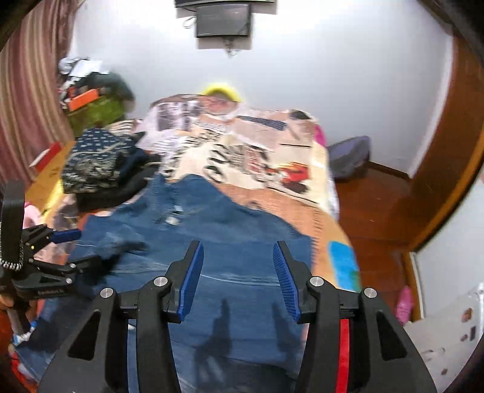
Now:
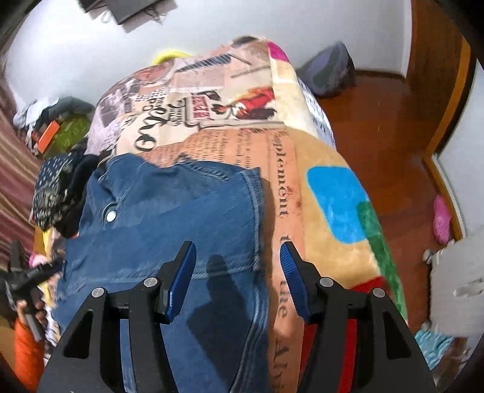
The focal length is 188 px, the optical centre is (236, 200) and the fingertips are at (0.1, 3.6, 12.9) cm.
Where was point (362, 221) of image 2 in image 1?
[353, 281]
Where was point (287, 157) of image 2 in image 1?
[322, 231]
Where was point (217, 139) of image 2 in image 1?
[280, 201]
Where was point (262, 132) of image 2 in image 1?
[307, 207]
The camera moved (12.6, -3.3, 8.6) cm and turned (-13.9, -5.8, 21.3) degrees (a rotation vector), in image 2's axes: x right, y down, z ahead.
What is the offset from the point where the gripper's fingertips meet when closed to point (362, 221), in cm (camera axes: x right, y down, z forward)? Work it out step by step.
In image 1: (353, 281)
Lens distortion: too large to triangulate
Depth by eye ≈ 18.1 cm
Right of the camera ≈ 14.8 cm
Down from the camera ≈ 2.5 cm
Offset = (right, down, depth) - fingertips = (14.8, 2.5, 18.1) - (0.1, 3.6, 12.9) = (14.7, -1.1, 5.2) cm
Would the fingertips close on that exact spot? no
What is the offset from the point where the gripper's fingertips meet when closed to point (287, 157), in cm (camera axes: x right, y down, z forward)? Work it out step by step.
In image 1: (322, 231)
Lens distortion: too large to triangulate
Depth by eye ≈ 21.9 cm
Right of the camera ≈ 6.3 cm
Down from the camera ≈ -5.3 cm
Offset = (right, down, depth) - fingertips = (6.3, -5.3, 21.9) - (0.1, 3.6, 12.9) = (6.2, -8.9, 9.0) cm
Would the fingertips close on that exact spot? no
